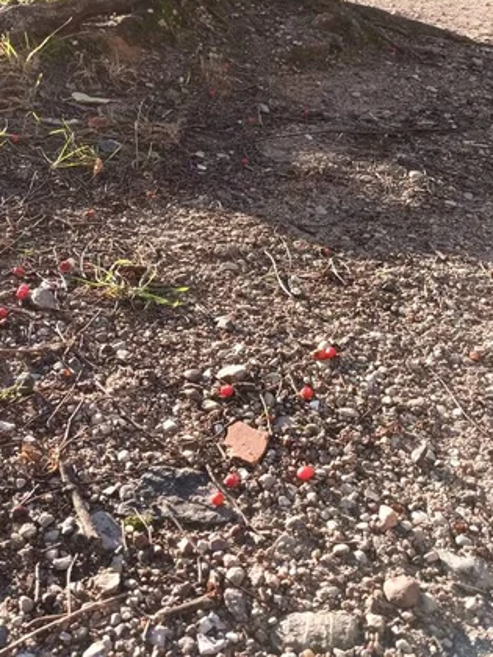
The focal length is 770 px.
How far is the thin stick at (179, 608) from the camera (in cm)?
47.8
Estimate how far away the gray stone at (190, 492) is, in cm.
55.7
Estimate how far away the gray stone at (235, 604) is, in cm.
48.2
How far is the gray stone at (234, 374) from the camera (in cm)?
66.5
